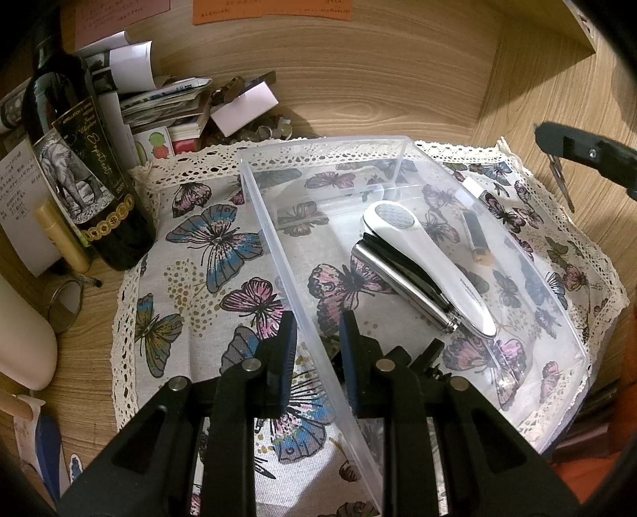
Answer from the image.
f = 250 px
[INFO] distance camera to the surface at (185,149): 0.205 metres
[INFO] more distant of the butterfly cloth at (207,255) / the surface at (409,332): the butterfly cloth at (207,255)
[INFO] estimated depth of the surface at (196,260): 0.190 metres
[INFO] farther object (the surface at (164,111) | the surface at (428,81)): the surface at (428,81)
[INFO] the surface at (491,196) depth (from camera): 0.298 metres
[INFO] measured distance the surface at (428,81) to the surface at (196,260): 0.438 metres
